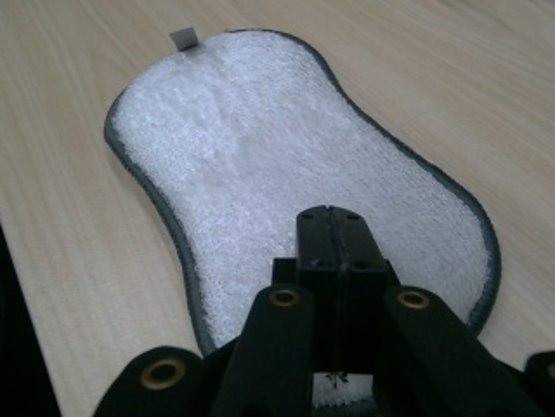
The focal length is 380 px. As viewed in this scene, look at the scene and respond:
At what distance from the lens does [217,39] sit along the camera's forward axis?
7.33 inches

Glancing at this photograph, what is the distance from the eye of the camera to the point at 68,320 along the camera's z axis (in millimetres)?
135

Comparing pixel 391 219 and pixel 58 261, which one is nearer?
pixel 391 219

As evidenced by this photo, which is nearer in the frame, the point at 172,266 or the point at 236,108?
the point at 172,266

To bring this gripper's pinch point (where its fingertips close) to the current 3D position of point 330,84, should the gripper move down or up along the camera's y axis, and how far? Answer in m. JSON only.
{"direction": "up", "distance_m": 0.060}

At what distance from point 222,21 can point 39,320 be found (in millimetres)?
166

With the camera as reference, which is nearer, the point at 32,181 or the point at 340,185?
the point at 340,185

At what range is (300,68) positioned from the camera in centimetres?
16.6

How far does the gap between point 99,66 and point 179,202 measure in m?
0.115

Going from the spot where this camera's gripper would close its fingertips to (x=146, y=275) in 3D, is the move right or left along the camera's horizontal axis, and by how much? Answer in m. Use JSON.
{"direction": "left", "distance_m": 0.060}

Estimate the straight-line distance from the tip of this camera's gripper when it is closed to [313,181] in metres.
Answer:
0.026

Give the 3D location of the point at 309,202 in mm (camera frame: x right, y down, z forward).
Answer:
(11, -2, 127)

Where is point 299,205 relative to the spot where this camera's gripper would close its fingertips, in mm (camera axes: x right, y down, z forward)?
(-5, -7, 14)

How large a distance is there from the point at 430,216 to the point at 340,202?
0.029 m

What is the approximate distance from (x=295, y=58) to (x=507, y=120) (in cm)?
9.3

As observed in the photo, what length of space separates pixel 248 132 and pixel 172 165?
33 mm

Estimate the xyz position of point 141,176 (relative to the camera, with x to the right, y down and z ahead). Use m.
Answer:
(-0.054, -0.013, 0.152)

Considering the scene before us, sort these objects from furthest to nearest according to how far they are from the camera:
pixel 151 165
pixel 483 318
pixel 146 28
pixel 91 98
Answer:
pixel 146 28
pixel 91 98
pixel 151 165
pixel 483 318

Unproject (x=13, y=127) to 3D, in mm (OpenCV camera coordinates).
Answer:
(-129, -40, 187)

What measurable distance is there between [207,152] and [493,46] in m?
0.140

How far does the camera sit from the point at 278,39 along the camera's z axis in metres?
0.177

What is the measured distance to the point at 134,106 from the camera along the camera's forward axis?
171 mm

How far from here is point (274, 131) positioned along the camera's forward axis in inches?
5.98

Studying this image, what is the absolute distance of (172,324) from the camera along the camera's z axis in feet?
0.423

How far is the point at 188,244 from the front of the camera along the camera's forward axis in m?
0.119

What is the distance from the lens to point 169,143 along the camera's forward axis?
159 millimetres

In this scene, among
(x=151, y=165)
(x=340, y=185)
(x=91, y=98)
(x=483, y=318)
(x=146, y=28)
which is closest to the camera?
(x=483, y=318)
